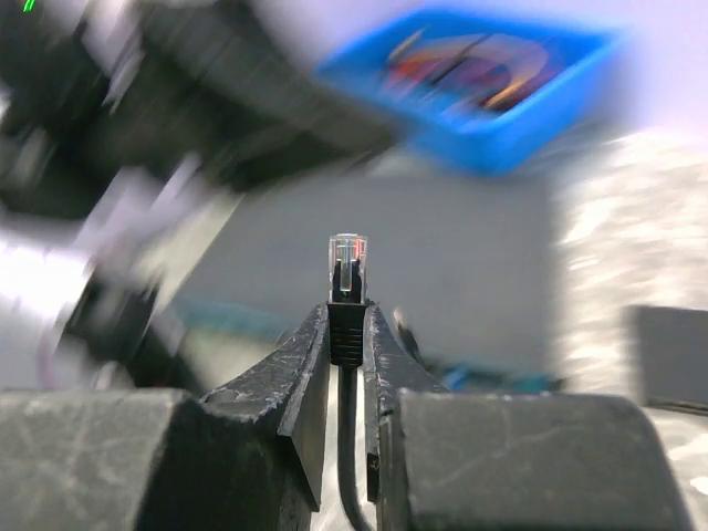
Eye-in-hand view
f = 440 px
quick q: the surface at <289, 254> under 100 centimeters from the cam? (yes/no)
yes
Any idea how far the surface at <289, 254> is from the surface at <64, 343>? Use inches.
Roughly 10.0 inches in a straight line.
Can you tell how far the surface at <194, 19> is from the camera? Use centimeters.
Maybe 18.2 centimeters.
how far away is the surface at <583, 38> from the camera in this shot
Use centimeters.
Approximately 65.7 centimeters.
